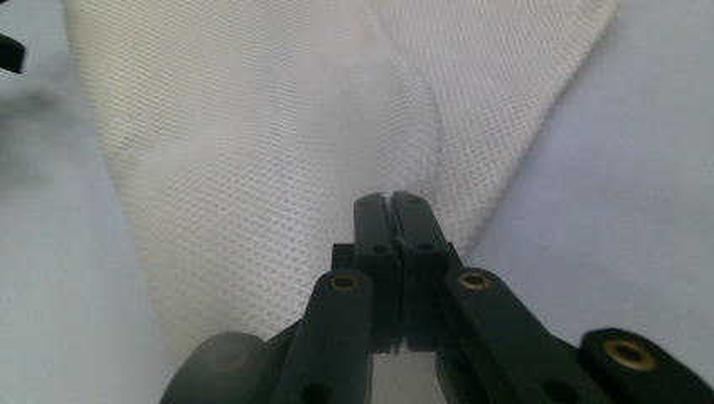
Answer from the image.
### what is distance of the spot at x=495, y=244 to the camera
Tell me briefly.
I'd estimate 16.5 centimetres.

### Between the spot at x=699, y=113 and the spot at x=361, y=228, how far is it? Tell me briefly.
Roughly 20.6 centimetres.

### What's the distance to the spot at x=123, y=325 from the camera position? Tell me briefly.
Approximately 16.3 centimetres.

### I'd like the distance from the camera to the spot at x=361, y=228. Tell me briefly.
It's about 9.0 centimetres away.

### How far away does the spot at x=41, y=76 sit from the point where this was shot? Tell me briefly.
30.8 centimetres from the camera.

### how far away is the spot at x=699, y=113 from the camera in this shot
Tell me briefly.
I'd say 18.7 centimetres.

